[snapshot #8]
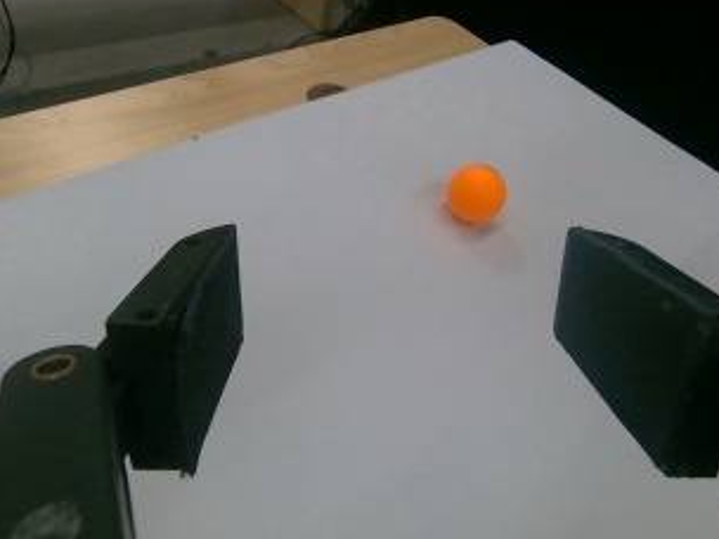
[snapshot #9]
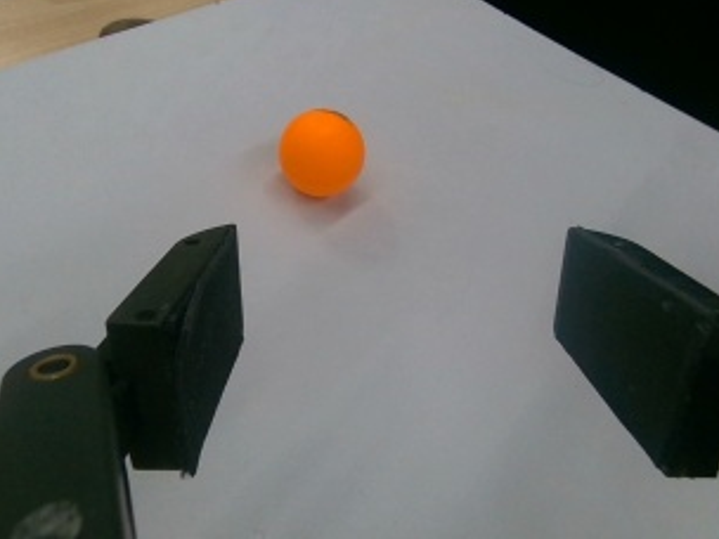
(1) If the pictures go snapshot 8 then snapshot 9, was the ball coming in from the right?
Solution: yes
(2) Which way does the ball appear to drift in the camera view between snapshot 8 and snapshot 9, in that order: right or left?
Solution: left
